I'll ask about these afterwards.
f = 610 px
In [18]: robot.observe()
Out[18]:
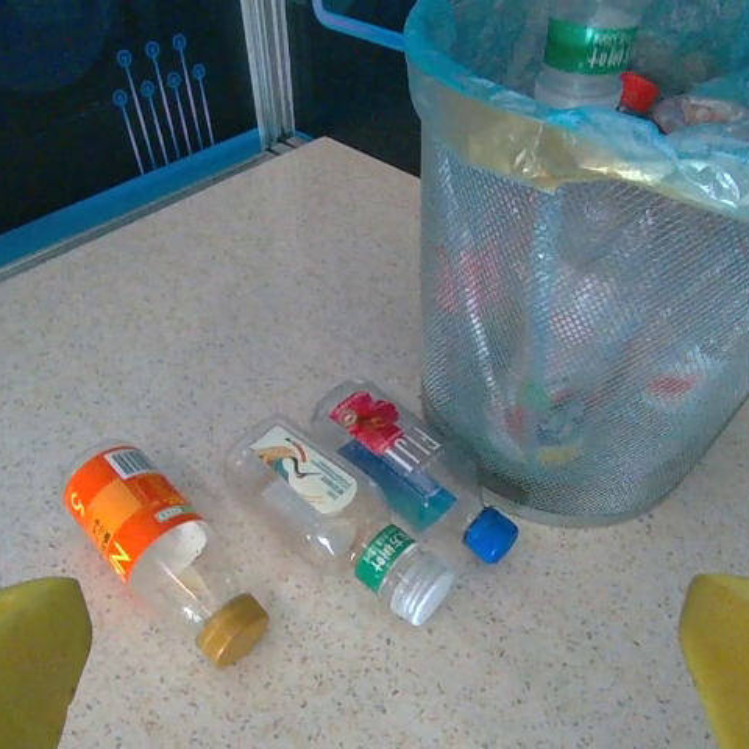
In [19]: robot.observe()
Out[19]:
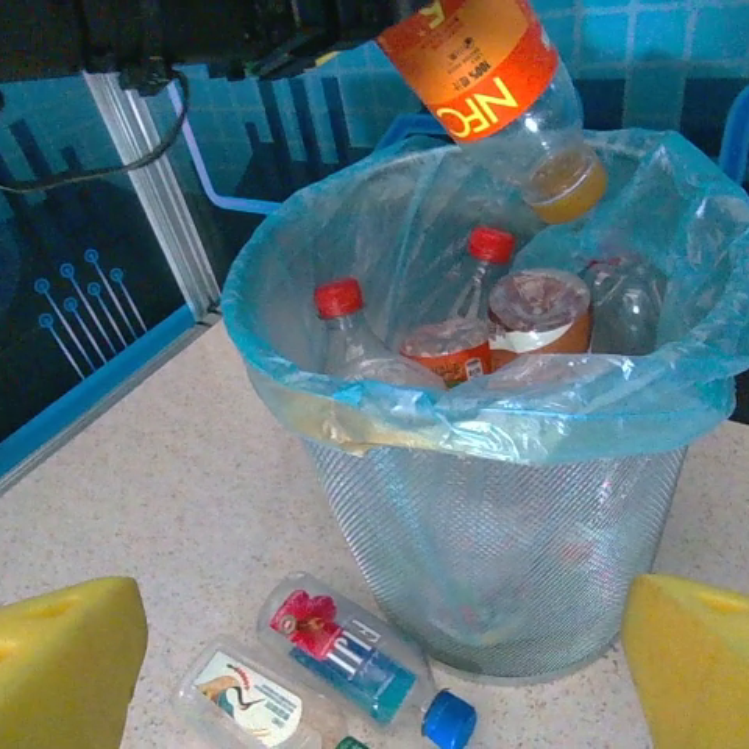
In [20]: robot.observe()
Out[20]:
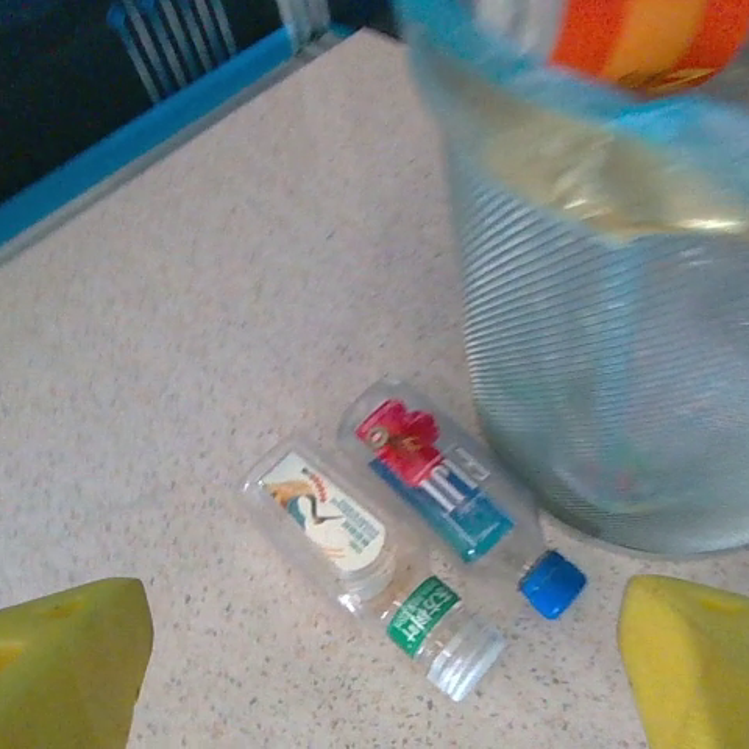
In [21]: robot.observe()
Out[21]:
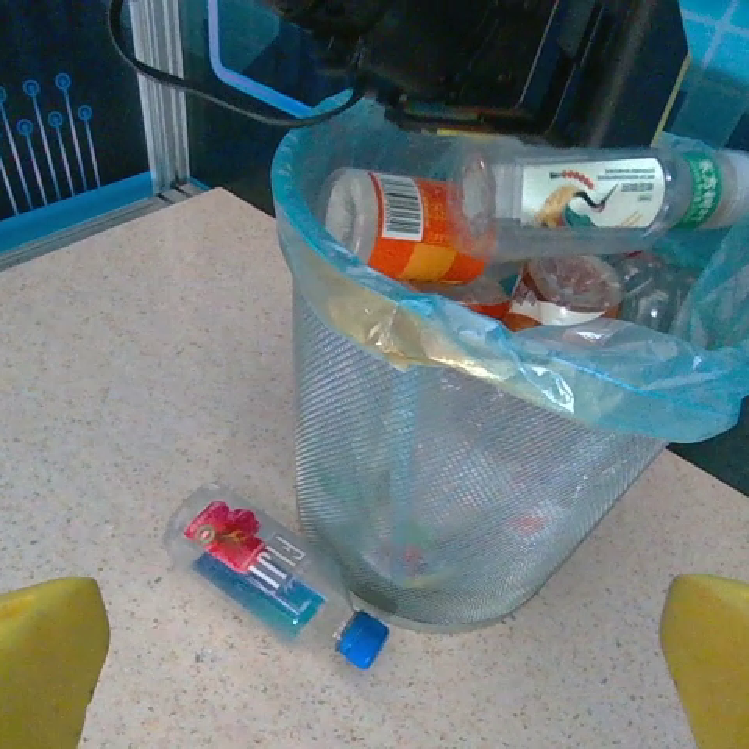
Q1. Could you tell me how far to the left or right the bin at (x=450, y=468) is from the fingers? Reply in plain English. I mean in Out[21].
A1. Maybe 3.4cm right.

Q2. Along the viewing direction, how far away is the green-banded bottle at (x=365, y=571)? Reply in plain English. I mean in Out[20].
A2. Looks like 30.7cm.

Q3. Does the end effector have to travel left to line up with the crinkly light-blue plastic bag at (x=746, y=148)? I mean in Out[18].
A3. No.

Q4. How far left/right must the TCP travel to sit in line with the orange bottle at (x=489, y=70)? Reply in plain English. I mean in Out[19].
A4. 4.4cm right or so.

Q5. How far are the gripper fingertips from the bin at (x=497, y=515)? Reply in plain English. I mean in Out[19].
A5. That's about 19.4cm.

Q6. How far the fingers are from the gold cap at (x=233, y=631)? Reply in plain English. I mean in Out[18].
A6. 27.5cm in a straight line.

